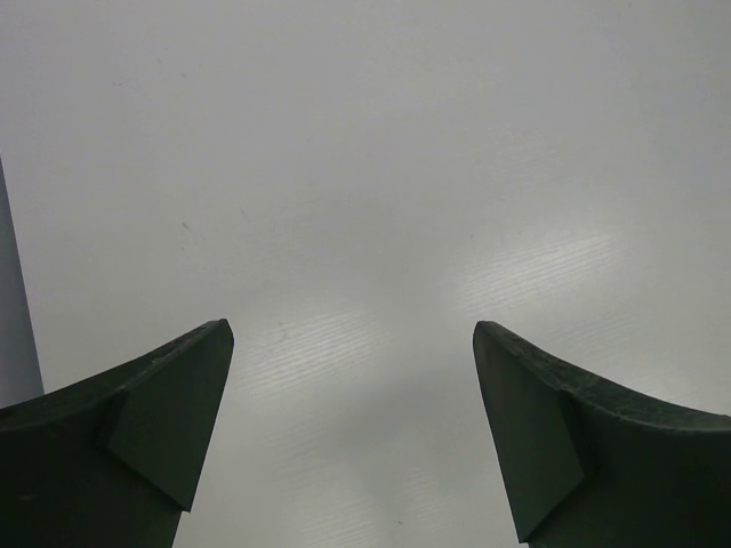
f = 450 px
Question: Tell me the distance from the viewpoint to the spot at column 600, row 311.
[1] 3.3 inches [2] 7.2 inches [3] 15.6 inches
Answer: 3

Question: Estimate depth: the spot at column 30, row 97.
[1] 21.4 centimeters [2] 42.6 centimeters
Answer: 2

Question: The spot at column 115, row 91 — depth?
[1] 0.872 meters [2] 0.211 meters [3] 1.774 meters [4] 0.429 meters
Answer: 4

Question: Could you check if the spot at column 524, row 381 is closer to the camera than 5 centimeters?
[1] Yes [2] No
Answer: 2

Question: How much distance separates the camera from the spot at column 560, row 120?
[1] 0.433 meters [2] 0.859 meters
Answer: 1

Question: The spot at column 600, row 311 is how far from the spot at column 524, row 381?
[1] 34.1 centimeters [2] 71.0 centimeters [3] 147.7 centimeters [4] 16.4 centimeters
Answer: 1

